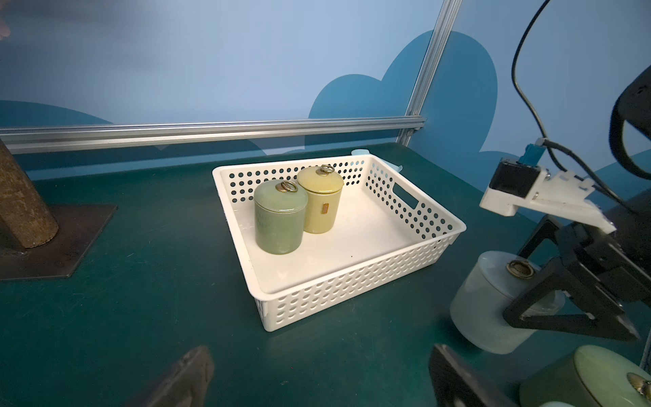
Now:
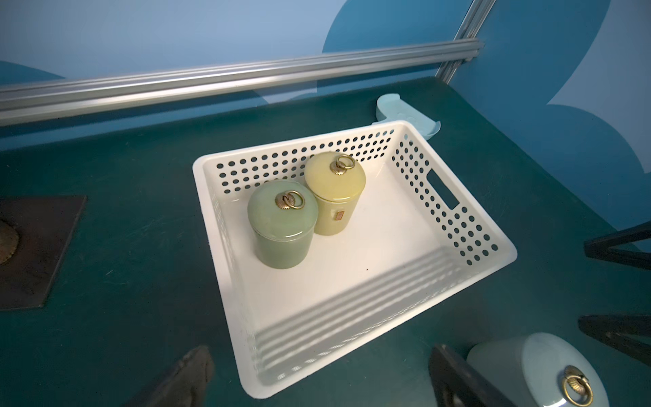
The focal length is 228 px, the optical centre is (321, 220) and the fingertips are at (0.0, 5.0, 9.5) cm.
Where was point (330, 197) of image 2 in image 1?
[316, 189]
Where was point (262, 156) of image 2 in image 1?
[264, 171]
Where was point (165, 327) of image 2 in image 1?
[175, 294]
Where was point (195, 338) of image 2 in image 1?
[201, 303]
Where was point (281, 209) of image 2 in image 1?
[280, 192]
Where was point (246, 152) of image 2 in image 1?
[252, 166]
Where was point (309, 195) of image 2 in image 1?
[301, 188]
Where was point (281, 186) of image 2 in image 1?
[280, 181]
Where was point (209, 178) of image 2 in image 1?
[222, 183]
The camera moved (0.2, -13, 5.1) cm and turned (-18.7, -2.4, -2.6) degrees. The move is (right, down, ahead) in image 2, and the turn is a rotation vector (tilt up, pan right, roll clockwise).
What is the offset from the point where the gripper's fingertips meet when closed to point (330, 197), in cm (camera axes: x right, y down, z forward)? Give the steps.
Same point in image 1: (316, 189)
Lens distortion: small
With the camera's turn undone = (316, 189) rotated by (18.7, 2.4, 2.6) degrees = (329, 107)
Shift in y = 107 - 197 = -90 px
Pixels from centre = 107 - 220 = -113 px
Depth = (focal length × move down - pixels from centre × move ahead) / shift = (228 × (-13) - (-113) × 5.1) / (-90) = (-2964 - (-576.3)) / (-90) = -2387.7 / (-90) = 26.5 cm
Right of the camera ≈ 1.0 cm
Down from the camera ≈ -2.5 cm
From the fingertips = (right, down, depth) - fingertips = (1.0, -2.5, 26.5) - (0.0, 5.0, 9.5) = (1.0, -7.5, 17.0) cm
Between the fingers? no
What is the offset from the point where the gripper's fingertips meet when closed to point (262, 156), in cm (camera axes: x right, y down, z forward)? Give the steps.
Same point in image 1: (264, 171)
Lens distortion: small
With the camera's turn undone = (264, 171) rotated by (18.7, 2.4, 2.6) degrees = (271, 82)
Shift in y = 82 - 156 = -74 px
Pixels from centre = 82 - 220 = -138 px
Depth = (focal length × move down - pixels from centre × move ahead) / shift = (228 × (-13) - (-138) × 5.1) / (-74) = (-2964 - (-703.8)) / (-74) = -2260.2 / (-74) = 30.5 cm
Right of the camera ≈ -7.8 cm
Down from the camera ≈ -8.1 cm
From the fingertips = (right, down, depth) - fingertips = (-7.8, -8.1, 30.5) - (0.0, 5.0, 9.5) = (-7.8, -13.1, 21.0) cm
Between the fingers? no
